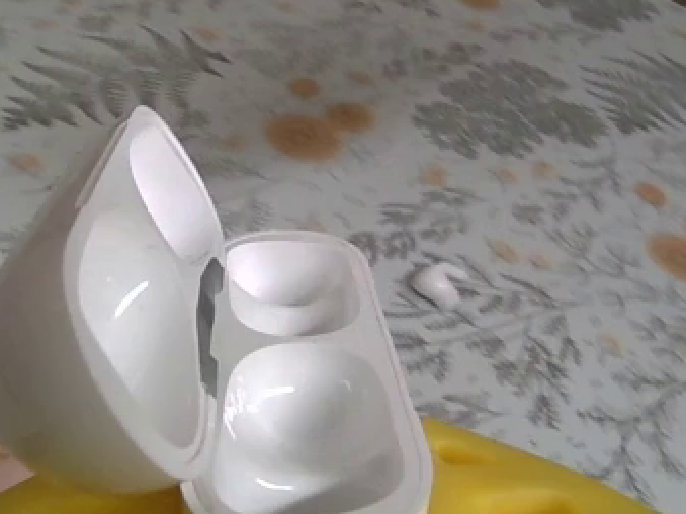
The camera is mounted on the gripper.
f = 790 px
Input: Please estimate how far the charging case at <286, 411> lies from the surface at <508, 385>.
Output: about 0.286 meters
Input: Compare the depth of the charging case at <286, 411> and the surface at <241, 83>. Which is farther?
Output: the surface at <241, 83>
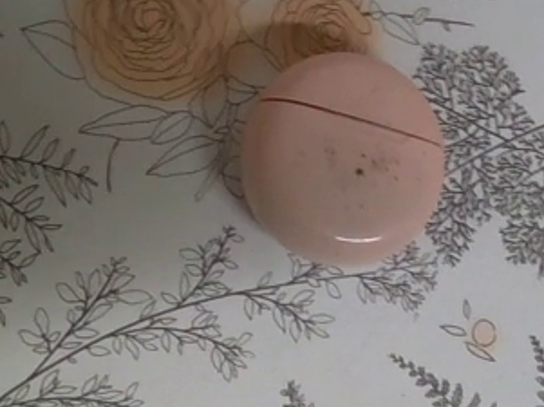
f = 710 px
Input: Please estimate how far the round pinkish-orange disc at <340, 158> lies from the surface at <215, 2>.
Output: about 0.050 meters
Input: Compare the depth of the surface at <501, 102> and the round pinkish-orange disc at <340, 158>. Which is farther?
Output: the surface at <501, 102>
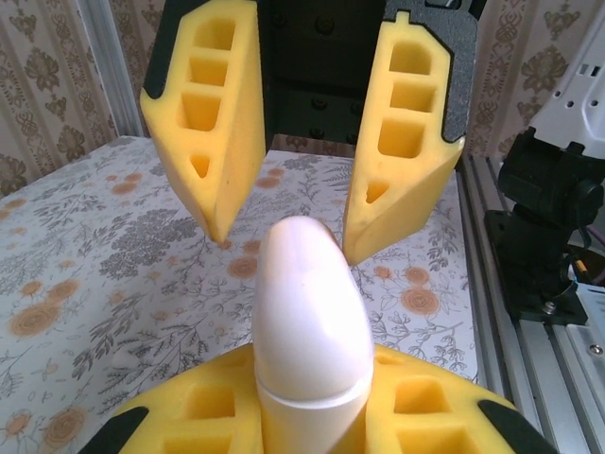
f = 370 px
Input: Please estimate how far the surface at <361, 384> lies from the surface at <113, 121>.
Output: about 0.914 meters
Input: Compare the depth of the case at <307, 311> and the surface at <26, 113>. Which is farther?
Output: the surface at <26, 113>
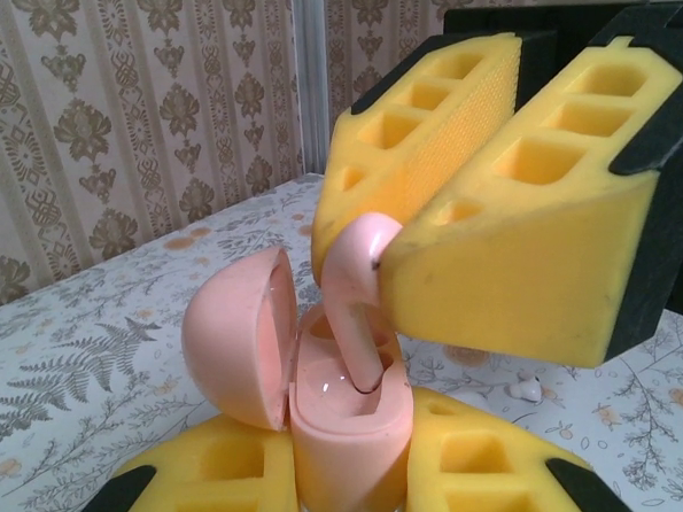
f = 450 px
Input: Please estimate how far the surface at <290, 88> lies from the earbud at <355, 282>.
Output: about 0.809 meters
